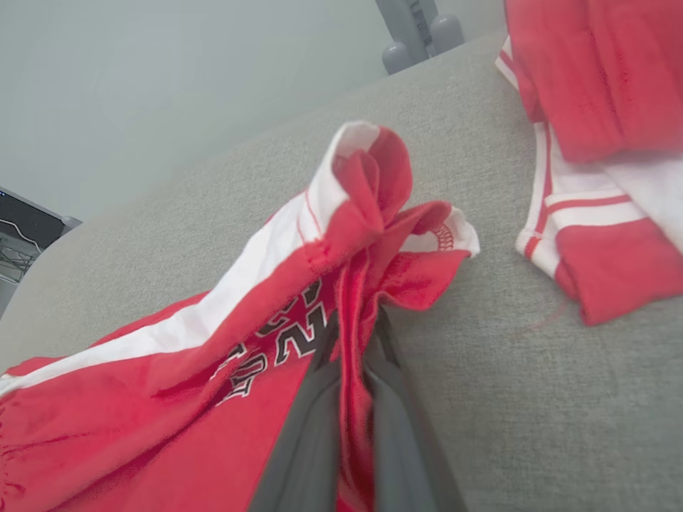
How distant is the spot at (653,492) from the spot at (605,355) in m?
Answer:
0.042 meters.
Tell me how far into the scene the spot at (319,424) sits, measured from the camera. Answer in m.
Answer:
0.064 meters.
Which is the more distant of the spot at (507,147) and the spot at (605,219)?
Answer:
The spot at (507,147).
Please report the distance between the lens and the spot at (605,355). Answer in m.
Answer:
0.113 meters.
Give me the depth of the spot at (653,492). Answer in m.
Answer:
0.091 meters.
